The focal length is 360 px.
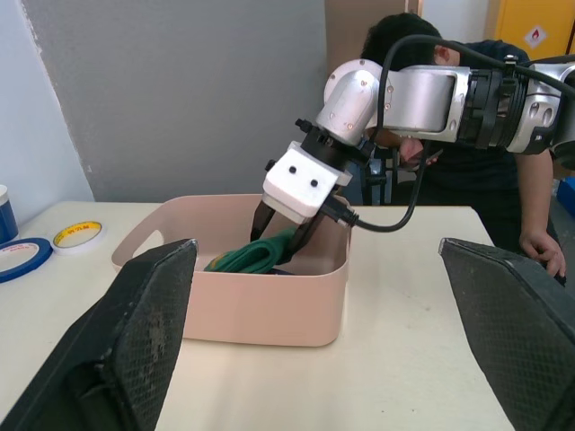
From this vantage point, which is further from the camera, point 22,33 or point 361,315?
point 22,33

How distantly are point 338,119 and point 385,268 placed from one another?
0.225 metres

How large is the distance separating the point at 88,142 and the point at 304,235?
2.064ft

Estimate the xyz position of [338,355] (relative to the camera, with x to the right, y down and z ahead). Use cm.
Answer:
(4.9, 13.5, 33.9)

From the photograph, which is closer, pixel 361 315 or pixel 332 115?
pixel 332 115

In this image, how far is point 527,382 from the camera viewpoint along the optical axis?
66mm

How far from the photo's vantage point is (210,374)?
13.16 inches

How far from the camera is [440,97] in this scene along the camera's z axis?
0.279m

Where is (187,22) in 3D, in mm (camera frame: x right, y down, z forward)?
(-175, -336, 629)

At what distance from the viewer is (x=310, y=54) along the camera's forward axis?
2.073ft

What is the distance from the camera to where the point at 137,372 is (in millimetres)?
62

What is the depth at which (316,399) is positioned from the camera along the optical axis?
302 millimetres

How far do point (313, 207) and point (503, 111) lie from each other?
0.529ft

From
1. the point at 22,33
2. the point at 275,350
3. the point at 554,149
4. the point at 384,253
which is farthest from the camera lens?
the point at 22,33

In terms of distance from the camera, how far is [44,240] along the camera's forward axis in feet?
1.969

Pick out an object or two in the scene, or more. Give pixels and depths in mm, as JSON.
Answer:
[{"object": "person", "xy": [502, 180], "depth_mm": 959}]

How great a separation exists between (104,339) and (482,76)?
0.306 meters

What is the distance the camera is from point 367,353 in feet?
1.105
